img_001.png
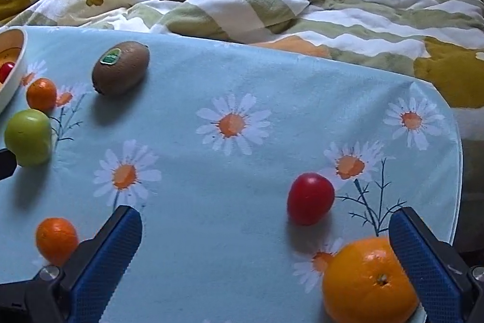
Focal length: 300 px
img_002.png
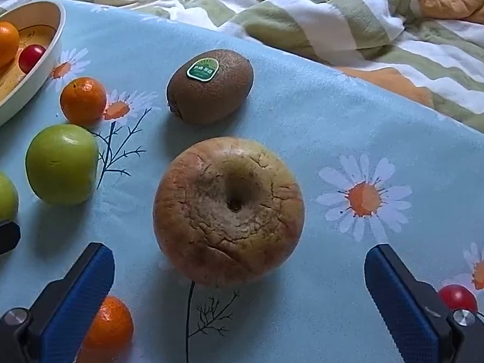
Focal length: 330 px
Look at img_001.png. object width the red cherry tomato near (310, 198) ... 2.9 centimeters
